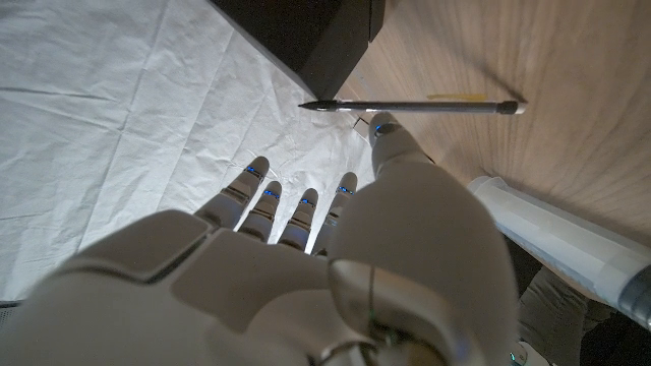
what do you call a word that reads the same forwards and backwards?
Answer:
a palindrome
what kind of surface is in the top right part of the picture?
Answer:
it's a light brown wood-grain surface.
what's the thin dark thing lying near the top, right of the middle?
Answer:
a pen or mechanical pencil
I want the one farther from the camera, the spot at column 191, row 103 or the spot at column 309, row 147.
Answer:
spot at column 309, row 147
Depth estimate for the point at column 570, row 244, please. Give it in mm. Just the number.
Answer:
205
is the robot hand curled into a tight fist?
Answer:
no, its fingers are stretched out.
